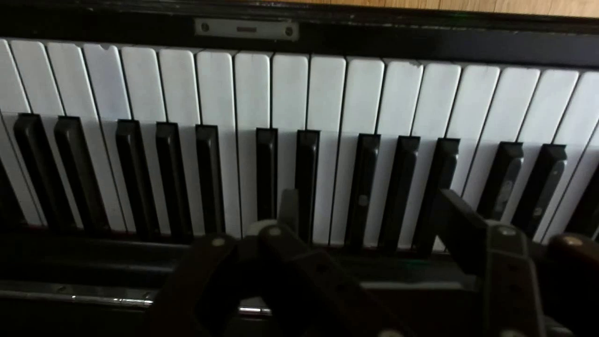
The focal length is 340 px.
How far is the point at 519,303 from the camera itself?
7.9cm

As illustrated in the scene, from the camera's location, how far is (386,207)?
0.257 meters

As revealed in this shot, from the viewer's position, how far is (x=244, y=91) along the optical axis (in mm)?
223

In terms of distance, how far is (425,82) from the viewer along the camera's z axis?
21.6 cm

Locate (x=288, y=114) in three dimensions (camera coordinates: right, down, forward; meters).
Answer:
(-0.008, -0.037, 0.229)

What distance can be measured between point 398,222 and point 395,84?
10.3 centimetres

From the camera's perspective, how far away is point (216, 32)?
22.6cm

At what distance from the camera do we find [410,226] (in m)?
0.265

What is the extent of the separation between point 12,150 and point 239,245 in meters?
0.230

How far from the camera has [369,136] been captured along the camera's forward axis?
23.3 centimetres

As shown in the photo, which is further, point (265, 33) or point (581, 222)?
point (581, 222)

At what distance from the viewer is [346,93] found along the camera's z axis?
0.221 metres

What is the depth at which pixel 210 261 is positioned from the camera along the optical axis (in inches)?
4.07

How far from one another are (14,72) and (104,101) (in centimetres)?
5.7

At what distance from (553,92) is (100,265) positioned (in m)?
0.330

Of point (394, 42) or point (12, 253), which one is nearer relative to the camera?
point (394, 42)

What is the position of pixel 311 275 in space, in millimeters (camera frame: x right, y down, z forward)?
(3, 28, 90)

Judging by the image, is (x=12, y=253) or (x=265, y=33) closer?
(x=265, y=33)

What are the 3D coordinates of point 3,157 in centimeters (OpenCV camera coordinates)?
(-21.8, -0.9, 25.2)

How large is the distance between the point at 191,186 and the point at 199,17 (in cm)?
11.8

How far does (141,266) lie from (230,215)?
0.075 m
